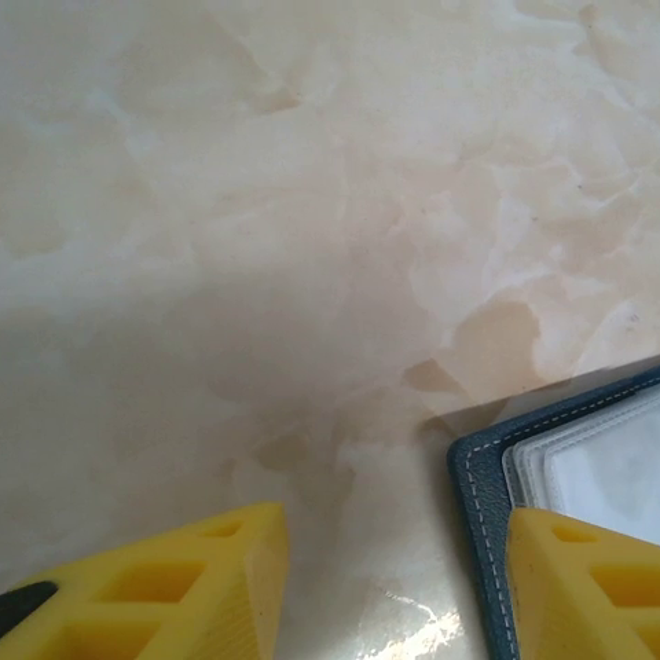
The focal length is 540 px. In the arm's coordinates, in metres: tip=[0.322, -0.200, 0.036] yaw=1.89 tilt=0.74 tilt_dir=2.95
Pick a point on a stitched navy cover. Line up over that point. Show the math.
Stitched navy cover: pixel (475, 457)
Where the gripper would land: (353, 513)
Gap right in the image ≈ 0.026 m
Gap up in the image ≈ 0.012 m
Image right, in the arm's axes = (cos(yaw), sin(yaw)) = (cos(1.89), sin(1.89)) = (-0.314, 0.949)
Image up, in the arm's axes = (-sin(yaw), cos(yaw)) = (-0.949, -0.314)
Move = gap right · image right + gap up · image up = 0.026 · (-0.314, 0.949) + 0.012 · (-0.949, -0.314) = (-0.020, 0.021) m
New position = tip + move = (0.322, -0.200) + (-0.020, 0.021) = (0.302, -0.179) m
Distance to move = √((-0.020)² + 0.021²) = 0.029 m
Already lined up (within 0.02 m)? 0.029 ≥ 0.02, so no
